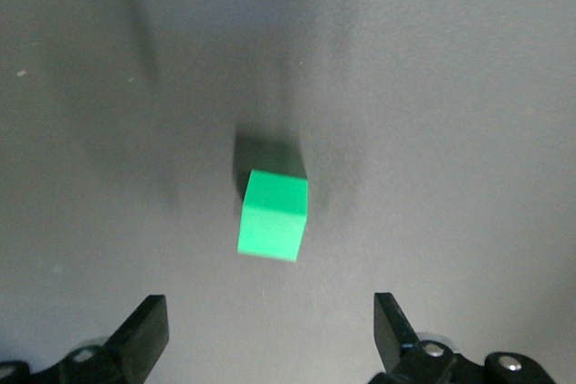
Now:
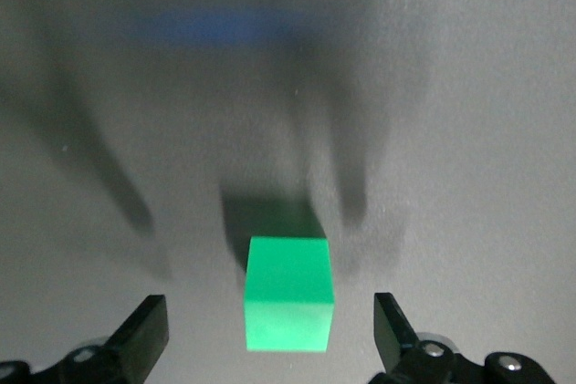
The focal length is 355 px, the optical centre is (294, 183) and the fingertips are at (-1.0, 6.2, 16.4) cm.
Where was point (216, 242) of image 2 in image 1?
[224, 173]
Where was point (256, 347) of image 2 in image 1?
[245, 248]
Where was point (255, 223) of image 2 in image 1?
[255, 160]
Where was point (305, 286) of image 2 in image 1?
[286, 202]
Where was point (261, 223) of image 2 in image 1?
[260, 160]
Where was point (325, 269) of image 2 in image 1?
[303, 196]
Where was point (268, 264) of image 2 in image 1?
[262, 189]
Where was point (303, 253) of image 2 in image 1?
[288, 186]
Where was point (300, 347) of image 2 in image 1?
[277, 254]
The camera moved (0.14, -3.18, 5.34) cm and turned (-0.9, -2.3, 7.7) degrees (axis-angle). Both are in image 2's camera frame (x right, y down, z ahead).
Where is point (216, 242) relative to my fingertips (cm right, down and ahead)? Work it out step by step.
Same point in image 1: (224, 173)
Lens distortion: small
Without the rotation = (224, 173) rotated by (0.9, 2.3, -7.7) degrees = (238, 176)
Disparity in y = 176 - 242 = -66 px
Pixels from centre = 176 - 183 = -7 px
Depth = (focal length × move down - pixels from centre × move ahead) / disparity = (355 × (-3.18) - (-7) × 5.34) / (-66) = (-1128.9 - (-37.38)) / (-66) = -1091.52 / (-66) = 16.5 cm
Right of the camera = (x - centre x) × depth / focal length = (216 - 294) × 16.5 / 355 = -3.6 cm
Down from the camera = (y - centre y) × depth / focal length = (242 - 183) × 16.5 / 355 = 2.7 cm
Offset = (right, down, depth) - fingertips = (-3.6, 2.7, 16.5) - (-1.0, 6.2, 16.4) = (-2.6, -3.5, 0.1) cm
Would the fingertips close on that exact spot? no
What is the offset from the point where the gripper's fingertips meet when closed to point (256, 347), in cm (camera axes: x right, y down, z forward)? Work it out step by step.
Same point in image 1: (245, 248)
Lens distortion: small
Without the rotation = (245, 248) rotated by (0.9, 2.3, -7.7) degrees = (268, 247)
Disparity in y = 247 - 347 = -100 px
Pixels from centre = 247 - 183 = 64 px
Depth = (focal length × move down - pixels from centre × move ahead) / disparity = (355 × (-3.18) - 64 × 5.34) / (-100) = (-1128.9 - 341.76) / (-100) = -1470.66 / (-100) = 14.7 cm
Right of the camera = (x - centre x) × depth / focal length = (256 - 294) × 14.7 / 355 = -1.6 cm
Down from the camera = (y - centre y) × depth / focal length = (347 - 183) × 14.7 / 355 = 6.8 cm
Offset = (right, down, depth) - fingertips = (-1.6, 6.8, 14.7) - (-1.0, 6.2, 16.4) = (-0.6, 0.6, -1.7) cm
Would the fingertips close on that exact spot? yes
